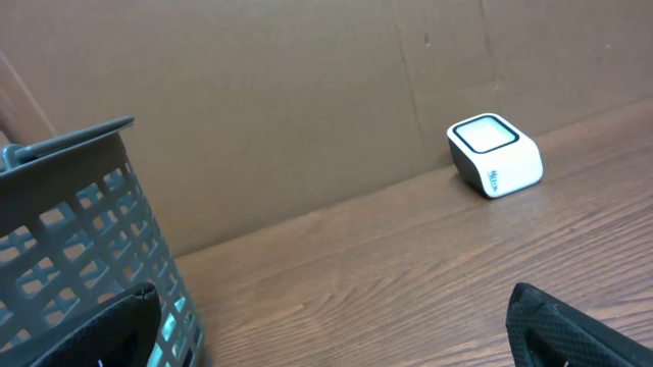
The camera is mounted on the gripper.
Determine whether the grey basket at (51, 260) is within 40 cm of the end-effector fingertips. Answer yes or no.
yes
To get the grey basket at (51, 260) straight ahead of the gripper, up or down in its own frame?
down
